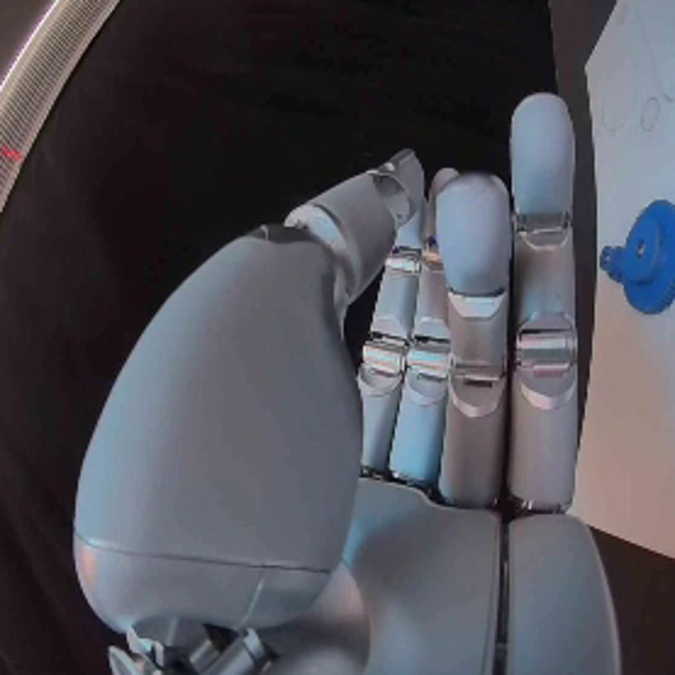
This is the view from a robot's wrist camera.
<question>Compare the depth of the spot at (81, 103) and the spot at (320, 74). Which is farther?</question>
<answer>the spot at (81, 103)</answer>
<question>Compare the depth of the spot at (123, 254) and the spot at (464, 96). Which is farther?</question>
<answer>the spot at (123, 254)</answer>
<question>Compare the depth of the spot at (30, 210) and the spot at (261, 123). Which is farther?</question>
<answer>the spot at (30, 210)</answer>
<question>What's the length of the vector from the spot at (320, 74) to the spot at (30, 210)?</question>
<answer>109 centimeters</answer>
